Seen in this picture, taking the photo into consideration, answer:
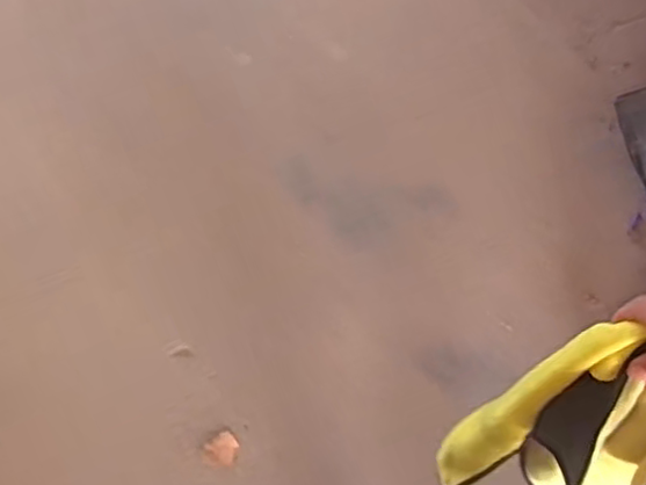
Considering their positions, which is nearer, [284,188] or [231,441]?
[231,441]

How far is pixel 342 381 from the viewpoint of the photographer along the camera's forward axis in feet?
4.782

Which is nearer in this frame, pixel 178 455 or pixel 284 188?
pixel 178 455

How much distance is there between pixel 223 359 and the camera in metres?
1.496

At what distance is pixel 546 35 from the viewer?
1.824 m

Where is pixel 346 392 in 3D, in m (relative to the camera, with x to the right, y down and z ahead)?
(0.044, 0.286, 1.451)

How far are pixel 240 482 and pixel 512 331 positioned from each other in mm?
585

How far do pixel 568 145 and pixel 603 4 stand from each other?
424mm

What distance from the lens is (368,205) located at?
1.570 metres

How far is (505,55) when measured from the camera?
1794mm

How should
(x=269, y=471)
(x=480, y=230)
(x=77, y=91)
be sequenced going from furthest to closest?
(x=77, y=91) → (x=480, y=230) → (x=269, y=471)

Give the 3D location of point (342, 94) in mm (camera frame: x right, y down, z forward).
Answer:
(45, -323, 1712)

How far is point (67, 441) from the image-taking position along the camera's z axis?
1.456 m

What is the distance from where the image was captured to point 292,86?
174.3 centimetres

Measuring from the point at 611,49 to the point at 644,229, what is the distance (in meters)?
0.465

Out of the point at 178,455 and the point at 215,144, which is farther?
the point at 215,144

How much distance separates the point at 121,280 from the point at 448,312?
2.182 ft

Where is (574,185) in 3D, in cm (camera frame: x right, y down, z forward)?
(53.3, -12.1, 161.9)

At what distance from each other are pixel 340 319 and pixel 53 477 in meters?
0.609

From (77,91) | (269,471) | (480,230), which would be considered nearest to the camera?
(269,471)

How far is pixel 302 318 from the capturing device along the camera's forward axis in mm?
1503

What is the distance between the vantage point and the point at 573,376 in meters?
0.609

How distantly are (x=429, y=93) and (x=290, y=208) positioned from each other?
0.418m
